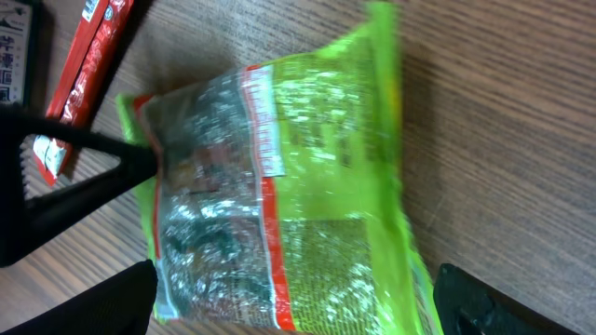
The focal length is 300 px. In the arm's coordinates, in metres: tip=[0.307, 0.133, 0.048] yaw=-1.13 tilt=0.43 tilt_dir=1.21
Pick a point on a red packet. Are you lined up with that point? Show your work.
Red packet: pixel (104, 19)
Spot straight below the gripper: (322, 234)
Offset right in the image ≈ -0.134 m
Offset up in the image ≈ 0.108 m
Image right, in the arm's axes = (cos(yaw), sin(yaw)) = (cos(-1.13), sin(-1.13)) = (0.427, -0.904)
Image up, in the arm's axes = (-sin(yaw), cos(yaw)) = (0.904, 0.427)
Move = offset right × image right + offset up × image up = -0.134 × (0.427, -0.904) + 0.108 × (0.904, 0.427) = (0.040, 0.167) m
Target = tip + move = (0.307, 0.133) + (0.040, 0.167) = (0.347, 0.300) m
Length of the move = √(0.040² + 0.167²) = 0.172 m
Lined up (within 0.02 m)? 0.172 ≥ 0.02, so no
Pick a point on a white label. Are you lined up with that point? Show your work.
White label: pixel (15, 78)
Spot straight below the gripper: (322, 234)
Offset right in the image ≈ -0.219 m
Offset up in the image ≈ 0.079 m
Image right, in the arm's axes = (cos(yaw), sin(yaw)) = (cos(-1.13), sin(-1.13)) = (0.427, -0.904)
Image up, in the arm's axes = (-sin(yaw), cos(yaw)) = (0.904, 0.427)
Move = offset right × image right + offset up × image up = -0.219 × (0.427, -0.904) + 0.079 × (0.904, 0.427) = (-0.022, 0.232) m
Target = tip + move = (0.307, 0.133) + (-0.022, 0.232) = (0.285, 0.365) m
Length of the move = √((-0.022)² + 0.232²) = 0.233 m
Lined up (within 0.02 m)? 0.233 ≥ 0.02, so no
